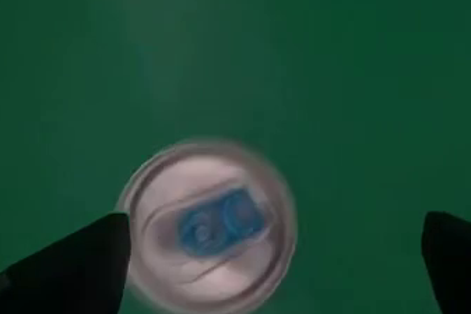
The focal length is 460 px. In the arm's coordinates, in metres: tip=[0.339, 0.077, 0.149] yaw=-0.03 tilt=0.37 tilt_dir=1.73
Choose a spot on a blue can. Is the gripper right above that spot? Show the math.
Blue can: at (207, 229)
Spot straight below the gripper: (261, 184)
Gap right in the image ~ -0.031 m
Gap up in the image ~ -0.027 m
Image right, in the arm's axes = (cos(yaw), sin(yaw)) = (cos(-0.03), sin(-0.03)) = (1.000, -0.030)
Image up, in the arm's axes = (-sin(yaw), cos(yaw)) = (0.030, 1.000)
Move = gap right * image right + gap up * image up = -0.031 * (1.000, -0.030) + (-0.027) * (0.030, 1.000) = (-0.032, -0.026) m
New position = tip + move = (0.339, 0.077) + (-0.032, -0.026) = (0.307, 0.051) m
Distance to move = sqrt((-0.032)**2 + (-0.026)**2) = 0.041 m
Lined up (within 0.02 m)? 0.041 >= 0.02, so no
